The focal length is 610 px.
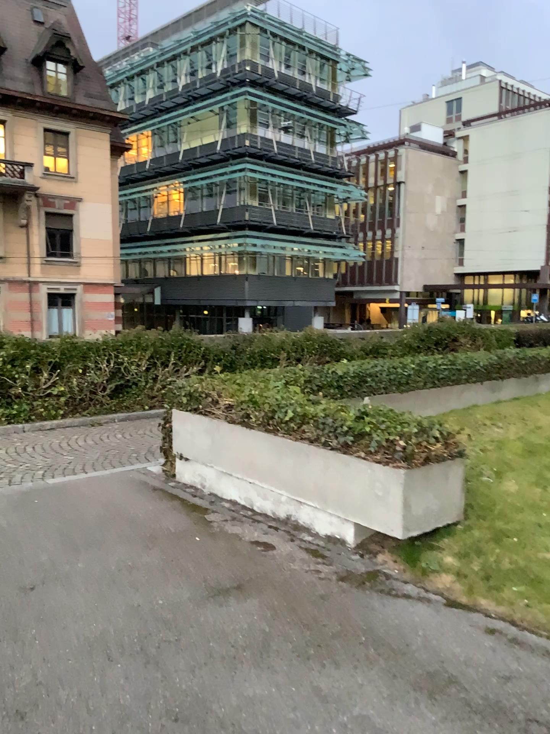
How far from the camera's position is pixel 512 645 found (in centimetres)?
271

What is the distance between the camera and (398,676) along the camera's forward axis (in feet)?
8.18

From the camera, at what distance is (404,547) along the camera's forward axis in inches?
149

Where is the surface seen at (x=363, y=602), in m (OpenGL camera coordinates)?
(0.47, -1.26, -3.16)

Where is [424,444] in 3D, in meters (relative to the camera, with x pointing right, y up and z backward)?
(0.94, -0.54, -3.81)

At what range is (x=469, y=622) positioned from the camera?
115 inches

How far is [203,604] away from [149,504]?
5.95 ft

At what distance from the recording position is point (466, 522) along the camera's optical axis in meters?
4.00

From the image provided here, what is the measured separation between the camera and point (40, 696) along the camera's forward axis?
7.95 feet

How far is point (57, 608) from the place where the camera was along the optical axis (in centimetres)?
314

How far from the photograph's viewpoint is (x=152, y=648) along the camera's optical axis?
2.75 metres

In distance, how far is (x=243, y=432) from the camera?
4.81m

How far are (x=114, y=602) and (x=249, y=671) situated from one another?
0.96 meters

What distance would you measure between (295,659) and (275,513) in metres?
1.96

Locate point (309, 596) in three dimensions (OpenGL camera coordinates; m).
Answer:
(0.19, -1.26, -3.24)
